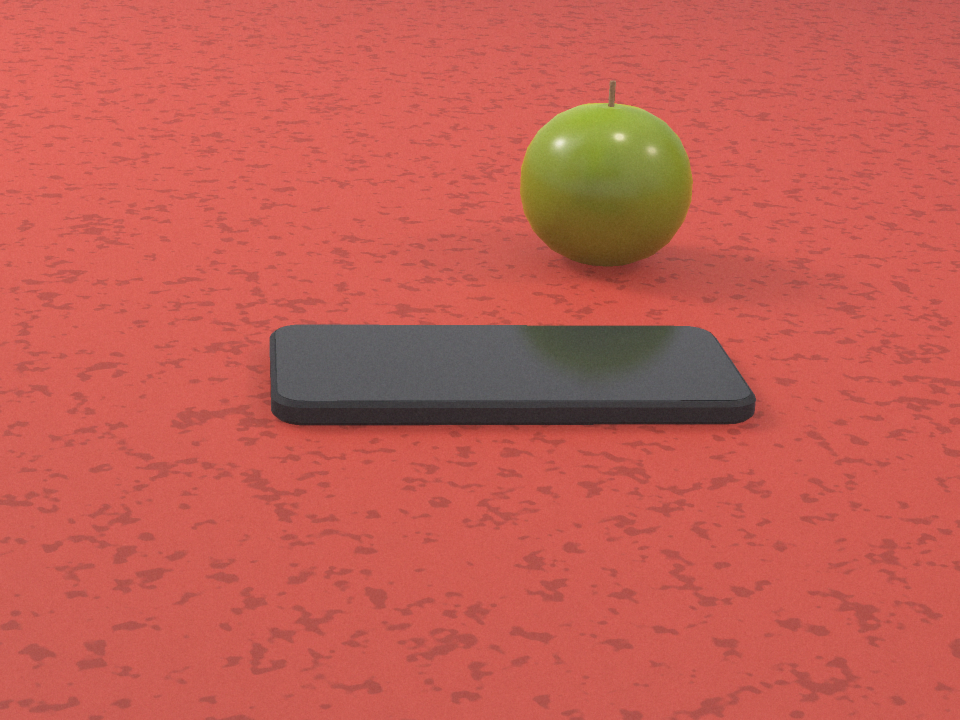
1. Which is at a greater distance from the camera, point (724, 693) or the phone at pixel (504, 375)? Answer in a sentence.
The phone at pixel (504, 375) is further.
2. Which is at a greater distance from the camera, point (883, 457) or point (920, 323)? Answer in a sentence.
Point (920, 323) is further.
3. Please compute the straight-line distance between point (920, 323) and the phone at pixel (504, 375). Answer in m. Roughly is fine. Answer in a sentence.
It comes to 0.19 metres.
4. how far is it point (724, 693) to point (627, 367)
Answer in m. Roughly is fine. Tell me briefly.
Roughly 0.20 metres in a straight line.
5. how far away is point (913, 418) from the camera in this shot
Answer in m. Roughly is fine. Answer in a sentence.
I'd estimate 0.62 metres.
